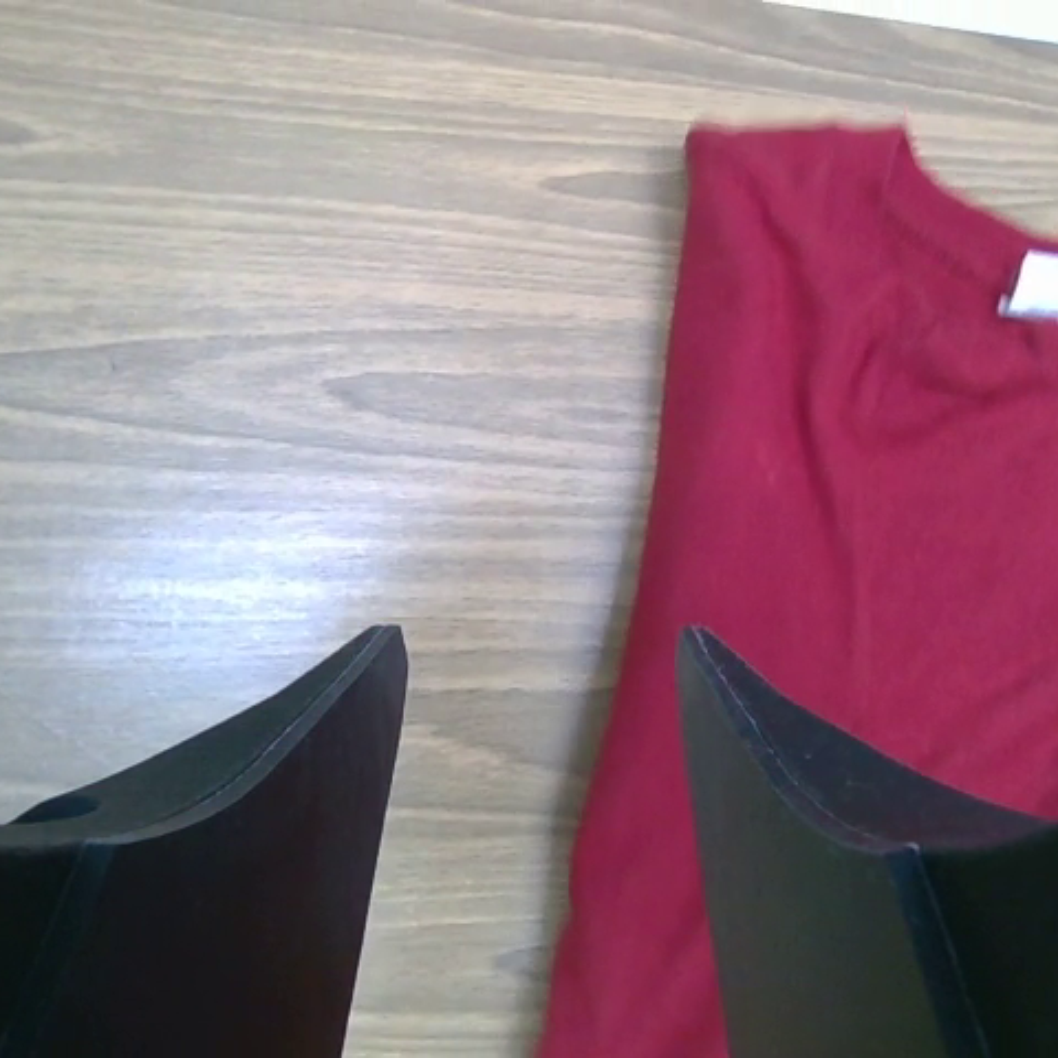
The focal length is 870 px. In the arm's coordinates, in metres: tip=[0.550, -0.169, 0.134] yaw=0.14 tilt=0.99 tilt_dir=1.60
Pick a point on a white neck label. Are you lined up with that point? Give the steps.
White neck label: at (1056, 281)
Spot straight below the gripper: (492, 639)
Offset right in the image ≈ 0.184 m
Offset up in the image ≈ 0.116 m
Image right, in the arm's axes = (cos(yaw), sin(yaw)) = (cos(0.14), sin(0.14)) = (0.990, 0.140)
Image up, in the arm's axes = (-sin(yaw), cos(yaw)) = (-0.140, 0.990)
Move = offset right × image right + offset up × image up = 0.184 × (0.990, 0.140) + 0.116 × (-0.140, 0.990) = (0.166, 0.141) m
New position = tip + move = (0.550, -0.169) + (0.166, 0.141) = (0.716, -0.028) m
Distance to move = √(0.166² + 0.141²) = 0.218 m
Lined up (within 0.02 m)? 0.218 ≥ 0.02, so no
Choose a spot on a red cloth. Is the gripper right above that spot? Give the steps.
Red cloth: at (981, 530)
Spot straight below the gripper: (492, 639)
Offset right in the image ≈ 0.158 m
Offset up in the image ≈ 0.034 m
Image right, in the arm's axes = (cos(yaw), sin(yaw)) = (cos(0.14), sin(0.14)) = (0.990, 0.140)
Image up, in the arm's axes = (-sin(yaw), cos(yaw)) = (-0.140, 0.990)
Move = offset right × image right + offset up × image up = 0.158 × (0.990, 0.140) + 0.034 × (-0.140, 0.990) = (0.152, 0.056) m
New position = tip + move = (0.550, -0.169) + (0.152, 0.056) = (0.702, -0.113) m
Distance to move = √(0.152² + 0.056²) = 0.162 m
Lined up (within 0.02 m)? 0.162 ≥ 0.02, so no
